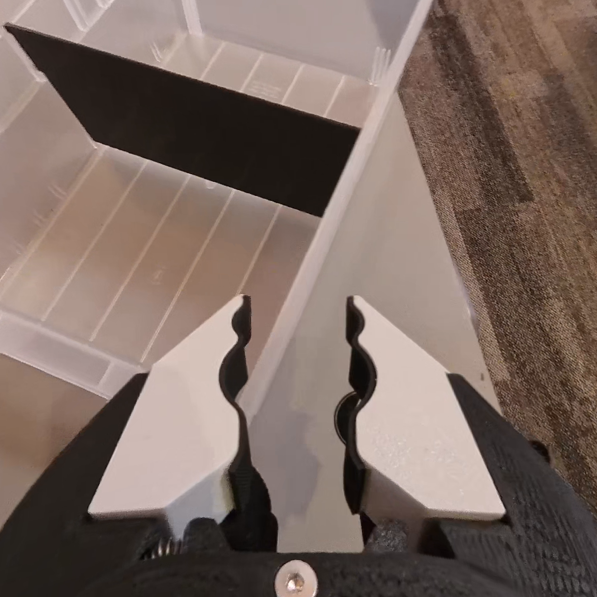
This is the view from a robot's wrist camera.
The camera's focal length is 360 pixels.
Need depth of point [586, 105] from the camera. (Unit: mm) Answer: 1256
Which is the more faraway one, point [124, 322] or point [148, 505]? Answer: point [124, 322]
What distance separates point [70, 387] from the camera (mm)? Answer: 207
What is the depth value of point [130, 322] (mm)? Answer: 222
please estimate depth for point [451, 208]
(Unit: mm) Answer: 1108
